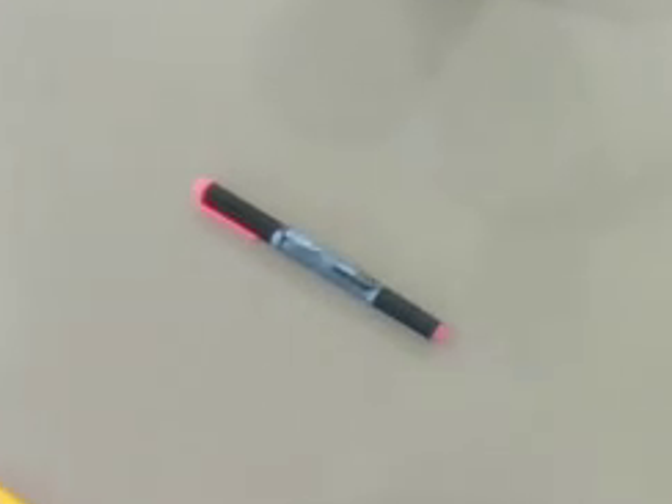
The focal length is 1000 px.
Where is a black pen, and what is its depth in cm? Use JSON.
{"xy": [216, 199], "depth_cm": 46.0}
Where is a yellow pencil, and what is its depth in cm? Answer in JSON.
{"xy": [1, 497], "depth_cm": 42.4}
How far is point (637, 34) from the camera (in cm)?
48.8
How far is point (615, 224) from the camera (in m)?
0.459
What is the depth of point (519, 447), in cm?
42.9
